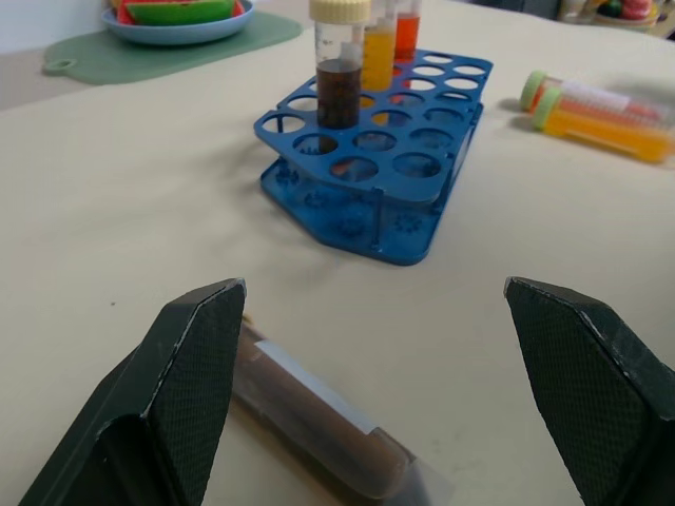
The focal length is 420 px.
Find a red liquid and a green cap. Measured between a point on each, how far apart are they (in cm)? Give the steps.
Red liquid: pixel (408, 25), depth ≈ 35.4 cm
Green cap: pixel (538, 76), depth ≈ 38.3 cm
Difference in the image plane ≈ 13.0 cm
Depth difference = 38.3 − 35.4 = 2.9 cm
Total distance = √(difference in the image plane² + depth difference²) = √(13.0² + 2.9²) = 13.3 cm
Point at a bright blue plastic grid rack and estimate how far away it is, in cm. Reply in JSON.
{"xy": [366, 187], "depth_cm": 22.5}
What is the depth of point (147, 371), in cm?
6.3
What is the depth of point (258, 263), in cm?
24.2
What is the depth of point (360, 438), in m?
0.143
